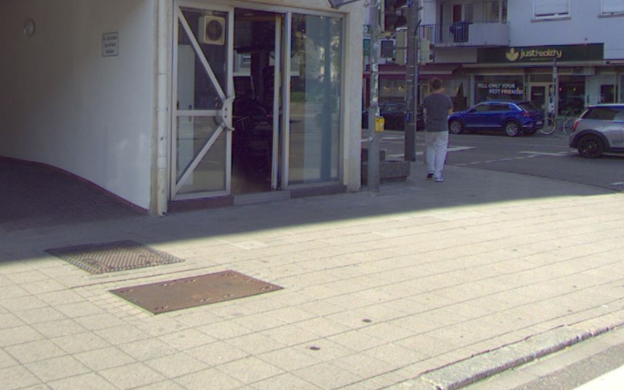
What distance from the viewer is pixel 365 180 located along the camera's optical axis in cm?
1240

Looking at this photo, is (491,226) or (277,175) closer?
(491,226)

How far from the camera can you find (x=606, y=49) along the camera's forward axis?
34.1 metres

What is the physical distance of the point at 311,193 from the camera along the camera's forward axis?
1057cm

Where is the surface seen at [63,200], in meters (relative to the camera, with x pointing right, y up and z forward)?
(-3.00, -0.09, 8.46)

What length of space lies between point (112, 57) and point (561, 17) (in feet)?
99.9

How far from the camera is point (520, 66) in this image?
123ft

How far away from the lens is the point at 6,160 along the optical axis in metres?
10.9

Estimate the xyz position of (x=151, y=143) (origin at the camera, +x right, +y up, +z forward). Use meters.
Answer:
(-1.91, 0.57, 8.44)

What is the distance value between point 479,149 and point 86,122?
14.5 m

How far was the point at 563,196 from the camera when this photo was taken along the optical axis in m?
12.0

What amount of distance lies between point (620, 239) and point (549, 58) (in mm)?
29028

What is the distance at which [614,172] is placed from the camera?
16.7m

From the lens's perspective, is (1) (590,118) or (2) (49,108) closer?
(2) (49,108)

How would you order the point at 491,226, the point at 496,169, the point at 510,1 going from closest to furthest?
1. the point at 491,226
2. the point at 496,169
3. the point at 510,1

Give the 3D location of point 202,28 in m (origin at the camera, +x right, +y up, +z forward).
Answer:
(-1.37, 2.02, 8.93)

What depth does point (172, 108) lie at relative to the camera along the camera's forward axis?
1017 cm

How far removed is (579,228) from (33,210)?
6326 millimetres

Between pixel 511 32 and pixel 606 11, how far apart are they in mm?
4296

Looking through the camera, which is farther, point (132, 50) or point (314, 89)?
point (314, 89)

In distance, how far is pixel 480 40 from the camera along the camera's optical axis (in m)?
36.3

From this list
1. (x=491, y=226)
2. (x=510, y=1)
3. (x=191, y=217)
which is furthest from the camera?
(x=510, y=1)

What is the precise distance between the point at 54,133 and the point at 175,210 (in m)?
2.75
